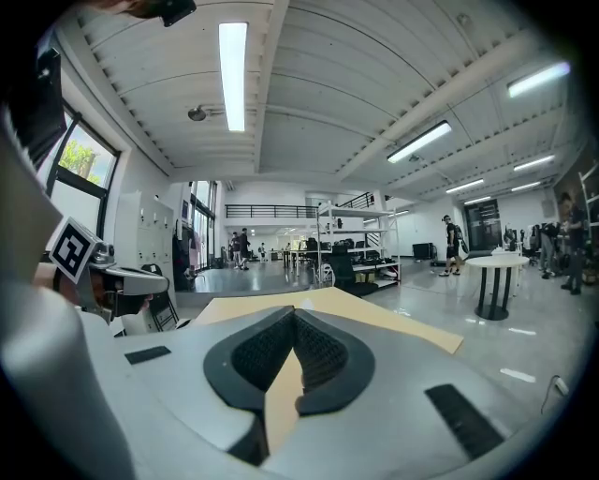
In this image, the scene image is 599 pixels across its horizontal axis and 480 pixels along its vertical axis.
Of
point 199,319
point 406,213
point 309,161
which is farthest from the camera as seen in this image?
point 406,213

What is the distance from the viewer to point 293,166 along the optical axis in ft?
8.97

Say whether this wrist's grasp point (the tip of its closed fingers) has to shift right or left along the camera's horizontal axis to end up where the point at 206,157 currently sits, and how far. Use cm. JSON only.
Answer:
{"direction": "left", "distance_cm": 163.7}

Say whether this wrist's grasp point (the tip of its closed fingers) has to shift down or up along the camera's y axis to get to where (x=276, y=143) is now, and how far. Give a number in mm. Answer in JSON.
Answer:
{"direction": "up", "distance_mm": 1596}

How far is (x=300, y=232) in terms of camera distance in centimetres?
533.1

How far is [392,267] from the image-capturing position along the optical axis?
304.3cm

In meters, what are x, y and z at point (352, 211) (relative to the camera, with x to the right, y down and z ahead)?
(1.085, -0.559, 2.681)

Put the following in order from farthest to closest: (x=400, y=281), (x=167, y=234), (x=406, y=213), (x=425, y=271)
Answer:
(x=406, y=213), (x=425, y=271), (x=400, y=281), (x=167, y=234)

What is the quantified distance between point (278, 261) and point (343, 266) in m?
3.34

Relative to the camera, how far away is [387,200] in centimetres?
468.5

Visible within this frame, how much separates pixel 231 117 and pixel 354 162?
2243 millimetres

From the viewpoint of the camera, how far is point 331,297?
931 mm

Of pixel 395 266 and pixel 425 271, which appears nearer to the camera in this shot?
pixel 395 266

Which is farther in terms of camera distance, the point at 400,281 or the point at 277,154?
the point at 400,281

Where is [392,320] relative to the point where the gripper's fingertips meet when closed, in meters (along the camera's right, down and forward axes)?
(0.439, 0.313, 0.417)

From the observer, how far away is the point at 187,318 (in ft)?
5.58

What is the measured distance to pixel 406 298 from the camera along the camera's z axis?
218.6 cm

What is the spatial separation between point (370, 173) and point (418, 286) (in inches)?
113.74

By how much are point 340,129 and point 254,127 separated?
1240mm

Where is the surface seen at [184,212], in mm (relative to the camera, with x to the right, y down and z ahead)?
(-2767, -668, 2911)

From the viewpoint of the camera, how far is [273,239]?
5.15 meters

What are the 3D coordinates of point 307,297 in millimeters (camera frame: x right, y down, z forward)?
(69, 411, 960)

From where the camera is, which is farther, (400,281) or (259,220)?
(259,220)

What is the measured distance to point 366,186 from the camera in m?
3.39

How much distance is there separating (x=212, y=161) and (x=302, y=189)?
11.013ft

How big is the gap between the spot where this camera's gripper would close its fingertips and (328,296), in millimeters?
946

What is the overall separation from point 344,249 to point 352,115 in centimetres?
201.3
